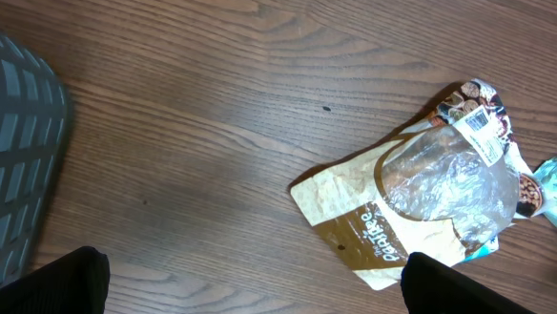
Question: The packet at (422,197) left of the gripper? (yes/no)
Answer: No

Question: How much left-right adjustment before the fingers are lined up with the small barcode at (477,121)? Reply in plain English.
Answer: Looks like 208mm to the right.

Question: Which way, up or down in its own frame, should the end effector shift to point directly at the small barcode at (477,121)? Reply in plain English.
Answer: The gripper should go down.

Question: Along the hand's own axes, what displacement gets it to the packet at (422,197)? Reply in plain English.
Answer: It's 154mm to the right, 84mm down and 165mm forward.

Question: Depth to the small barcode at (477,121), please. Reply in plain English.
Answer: Depth: 285mm.

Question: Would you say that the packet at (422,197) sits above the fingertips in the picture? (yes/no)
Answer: Yes.

